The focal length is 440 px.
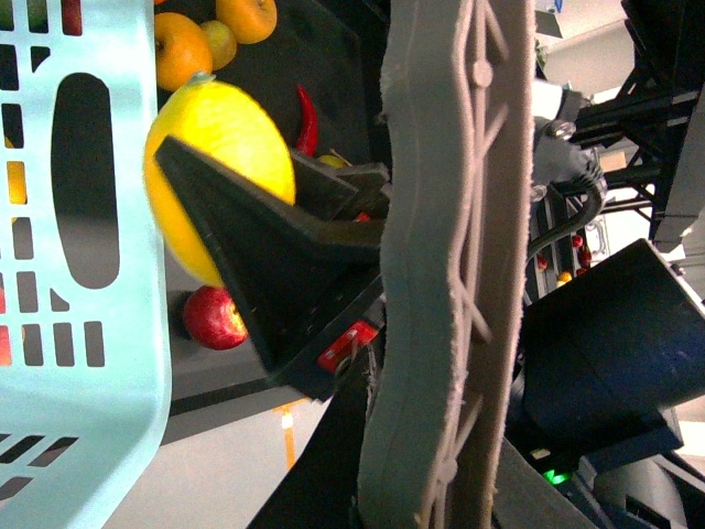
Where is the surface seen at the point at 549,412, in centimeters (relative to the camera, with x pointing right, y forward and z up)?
(7.3, 16.1, -5.3)

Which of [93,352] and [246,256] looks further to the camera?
[93,352]

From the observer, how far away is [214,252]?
0.129 meters

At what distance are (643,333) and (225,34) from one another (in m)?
0.596

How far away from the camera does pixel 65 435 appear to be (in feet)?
0.669

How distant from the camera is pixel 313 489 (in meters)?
0.061

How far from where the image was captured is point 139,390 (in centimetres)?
22.1

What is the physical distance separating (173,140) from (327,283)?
0.063 meters

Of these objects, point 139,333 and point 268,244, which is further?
point 139,333

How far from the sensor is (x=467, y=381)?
6.7cm

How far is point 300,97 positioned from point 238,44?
139 mm

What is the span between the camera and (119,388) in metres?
0.221

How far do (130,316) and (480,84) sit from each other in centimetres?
22.1

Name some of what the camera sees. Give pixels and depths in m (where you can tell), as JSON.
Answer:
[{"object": "basket wall", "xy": [122, 332], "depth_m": 0.229}, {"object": "handle", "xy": [441, 277]}, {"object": "held lemon", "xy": [240, 132], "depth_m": 0.147}]

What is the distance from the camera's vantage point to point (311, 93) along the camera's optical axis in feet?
2.522

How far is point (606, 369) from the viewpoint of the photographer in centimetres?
15.1

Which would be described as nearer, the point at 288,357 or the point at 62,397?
the point at 288,357

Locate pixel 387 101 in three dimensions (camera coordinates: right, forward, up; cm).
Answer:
(0.6, 6.9, 2.6)
